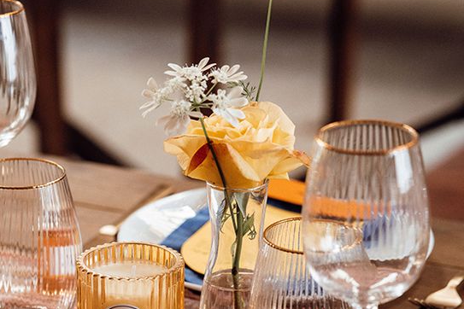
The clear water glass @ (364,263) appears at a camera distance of 36.2in.
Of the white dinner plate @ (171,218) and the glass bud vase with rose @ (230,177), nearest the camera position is the glass bud vase with rose.
